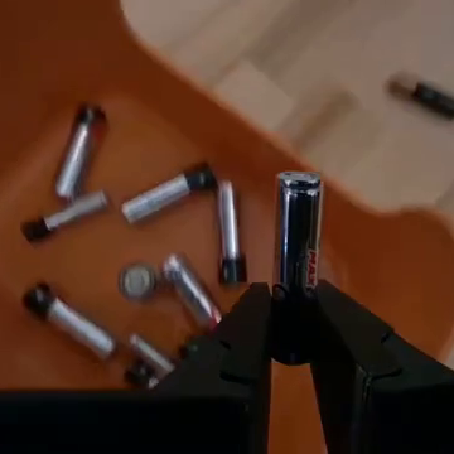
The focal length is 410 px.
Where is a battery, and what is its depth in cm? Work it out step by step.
Pixel: (196, 180)
Edge pixels: (125, 217), (212, 173)
Span in the image = √((212 - 125)² + (217 - 173)²) = 97 px
Physical span ≈ 4.7 cm
Depth = focal length · physical span / span in the image = 410 · 4.7 / 97 = 19.9 cm
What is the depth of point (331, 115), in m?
0.228
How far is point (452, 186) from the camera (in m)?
0.224
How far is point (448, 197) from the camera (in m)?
0.223
